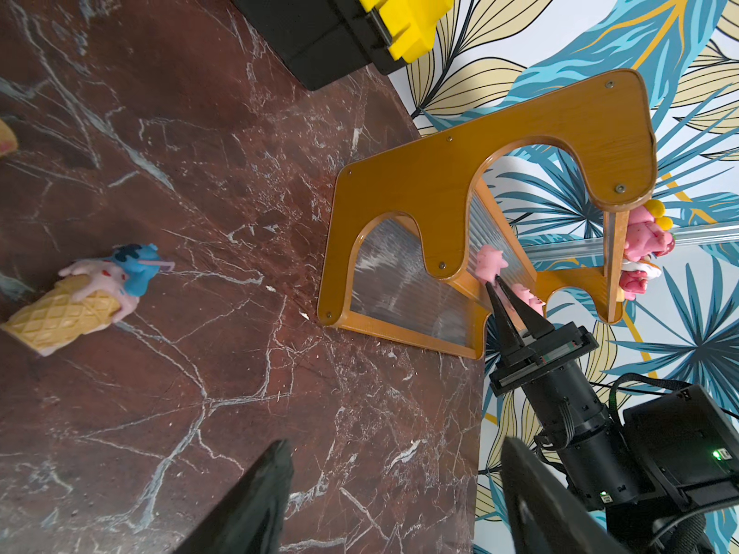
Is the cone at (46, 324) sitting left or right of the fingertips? Left.
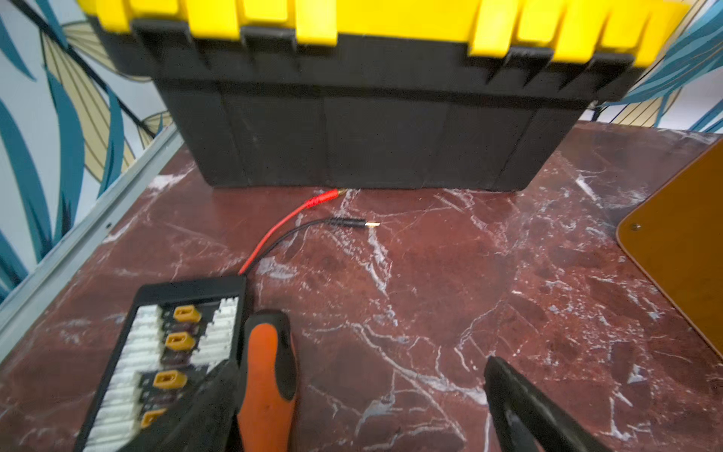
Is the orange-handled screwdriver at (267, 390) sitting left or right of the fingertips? Left.
